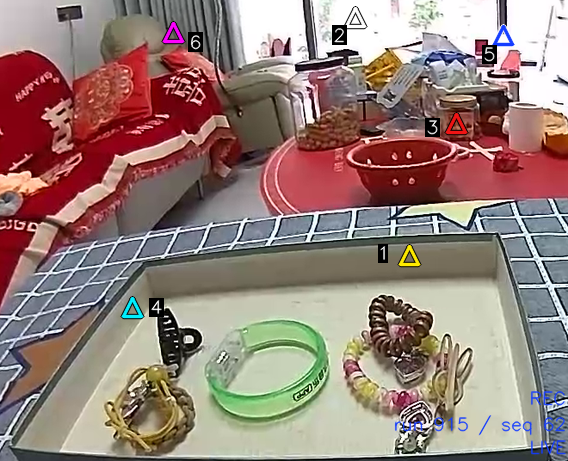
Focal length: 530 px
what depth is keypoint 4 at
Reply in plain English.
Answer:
Roughly 419 mm.
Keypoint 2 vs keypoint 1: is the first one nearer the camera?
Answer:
no
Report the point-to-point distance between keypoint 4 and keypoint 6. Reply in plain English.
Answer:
Around 3306 mm, point to point.
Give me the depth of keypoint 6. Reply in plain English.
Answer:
Roughly 3340 mm from the viewpoint.
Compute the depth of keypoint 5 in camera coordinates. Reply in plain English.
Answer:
4237 mm.
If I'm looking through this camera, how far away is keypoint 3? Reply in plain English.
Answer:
The depth is 1142 mm.
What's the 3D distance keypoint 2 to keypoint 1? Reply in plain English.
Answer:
Straight line: 4557 mm.
